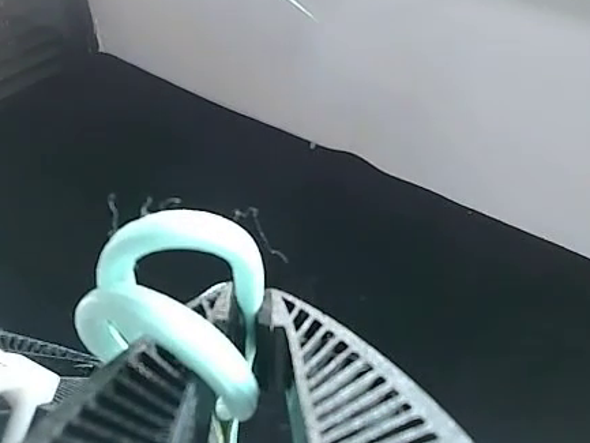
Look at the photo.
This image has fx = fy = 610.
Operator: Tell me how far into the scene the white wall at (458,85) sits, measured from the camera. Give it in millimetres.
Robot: It's 503 mm away.
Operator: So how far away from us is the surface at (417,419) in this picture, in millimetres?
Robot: 94 mm from the camera.
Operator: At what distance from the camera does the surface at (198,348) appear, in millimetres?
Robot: 109 mm, roughly.
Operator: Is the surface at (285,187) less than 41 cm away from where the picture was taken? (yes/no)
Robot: no
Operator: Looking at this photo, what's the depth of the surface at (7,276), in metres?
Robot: Somewhere near 0.553 m.
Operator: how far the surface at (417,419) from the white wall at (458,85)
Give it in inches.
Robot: Straight line: 17.7 in.
